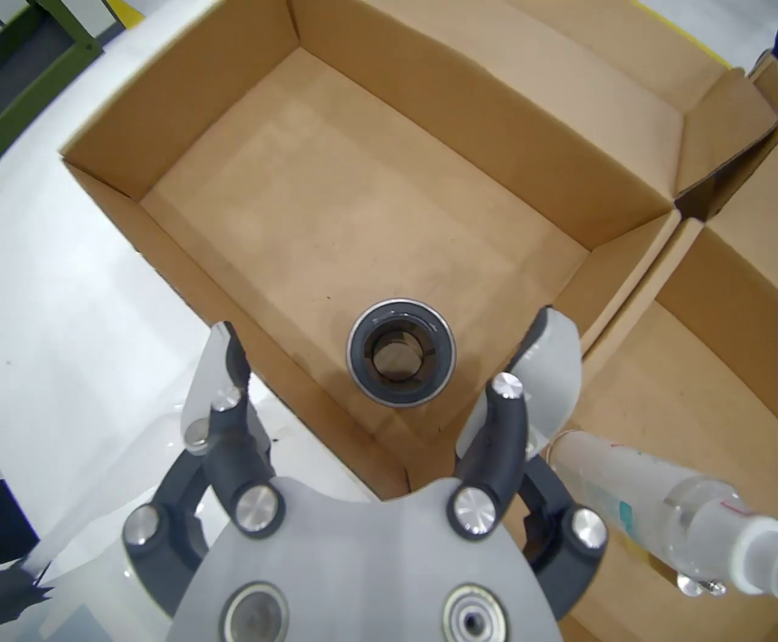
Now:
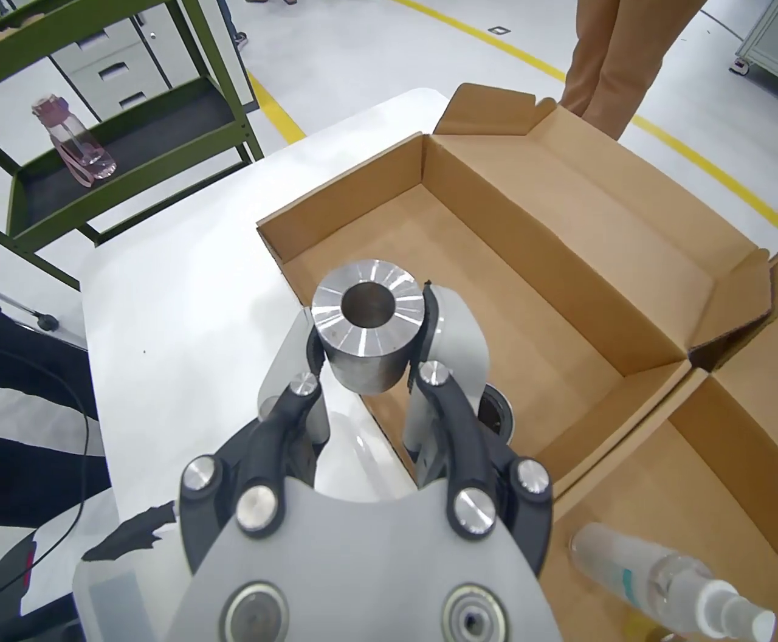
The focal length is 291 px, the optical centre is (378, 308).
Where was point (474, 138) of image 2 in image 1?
out of view
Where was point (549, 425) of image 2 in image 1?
[509, 330]
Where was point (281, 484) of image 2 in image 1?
on the gripper
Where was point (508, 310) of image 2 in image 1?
[441, 198]
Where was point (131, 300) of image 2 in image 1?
out of view
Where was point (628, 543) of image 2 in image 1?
[621, 461]
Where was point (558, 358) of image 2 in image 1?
[511, 247]
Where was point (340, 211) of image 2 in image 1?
[187, 108]
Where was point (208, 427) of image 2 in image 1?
[104, 430]
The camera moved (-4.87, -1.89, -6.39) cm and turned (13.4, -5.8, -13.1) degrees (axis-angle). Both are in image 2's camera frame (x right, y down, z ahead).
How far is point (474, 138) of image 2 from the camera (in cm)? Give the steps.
Same point in image 1: out of view, so can't triangulate
Estimated depth ≈ 33.6 cm
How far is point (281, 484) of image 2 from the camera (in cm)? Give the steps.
Same point in image 1: it moves with the camera, so can't triangulate
Estimated depth ≈ 6.2 cm
